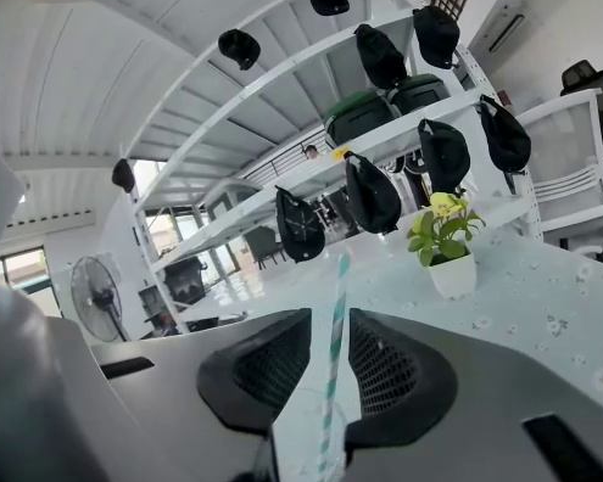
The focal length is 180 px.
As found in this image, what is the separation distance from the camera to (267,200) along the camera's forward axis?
0.677 m

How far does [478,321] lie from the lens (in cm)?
16.3

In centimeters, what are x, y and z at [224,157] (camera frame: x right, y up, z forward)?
(-49.8, 51.8, 106.5)

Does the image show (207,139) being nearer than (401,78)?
No

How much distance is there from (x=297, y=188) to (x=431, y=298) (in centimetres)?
55.8

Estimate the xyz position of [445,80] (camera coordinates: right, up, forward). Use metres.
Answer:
(0.645, 0.726, 0.500)

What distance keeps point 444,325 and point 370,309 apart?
144mm

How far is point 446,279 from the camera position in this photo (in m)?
0.224

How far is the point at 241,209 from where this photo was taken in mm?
731

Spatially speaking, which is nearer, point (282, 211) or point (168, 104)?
point (282, 211)

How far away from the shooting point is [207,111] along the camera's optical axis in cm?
106.0

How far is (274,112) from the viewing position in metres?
0.817

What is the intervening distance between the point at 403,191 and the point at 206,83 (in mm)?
4869

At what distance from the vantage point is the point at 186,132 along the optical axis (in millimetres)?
1155

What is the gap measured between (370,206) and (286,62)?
63.3 centimetres

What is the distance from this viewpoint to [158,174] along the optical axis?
2.845 feet

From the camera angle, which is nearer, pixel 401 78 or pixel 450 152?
pixel 450 152
